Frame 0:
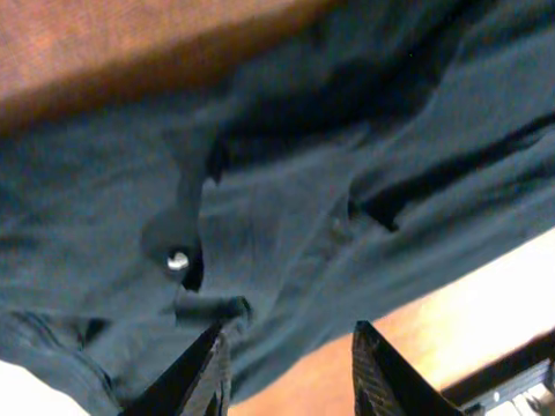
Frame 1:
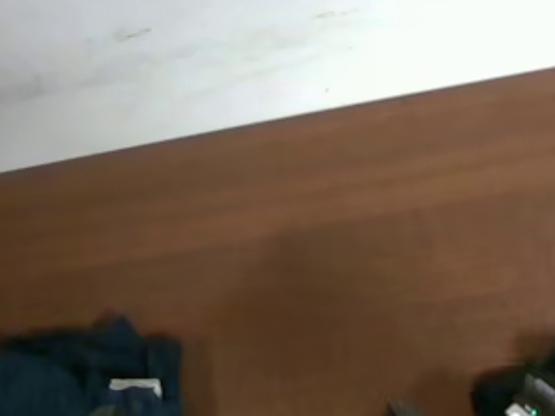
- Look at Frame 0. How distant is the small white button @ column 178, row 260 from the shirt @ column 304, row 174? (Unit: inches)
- Looks like 2.5in.
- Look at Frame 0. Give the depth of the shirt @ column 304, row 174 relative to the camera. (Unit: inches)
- Approximately 5.9in.
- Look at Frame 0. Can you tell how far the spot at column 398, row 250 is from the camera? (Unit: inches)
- That's 8.1in.
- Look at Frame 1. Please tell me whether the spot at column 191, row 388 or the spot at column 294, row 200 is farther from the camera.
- That's the spot at column 294, row 200.
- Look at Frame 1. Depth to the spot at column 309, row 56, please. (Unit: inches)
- I'd estimate 25.5in.
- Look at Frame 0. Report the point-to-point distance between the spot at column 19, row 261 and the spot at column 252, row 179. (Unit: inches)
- ~3.2in
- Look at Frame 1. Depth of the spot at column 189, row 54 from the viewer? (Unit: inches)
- The depth is 24.4in.
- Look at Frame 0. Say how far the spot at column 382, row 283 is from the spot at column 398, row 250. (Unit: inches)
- Estimated: 1.0in.
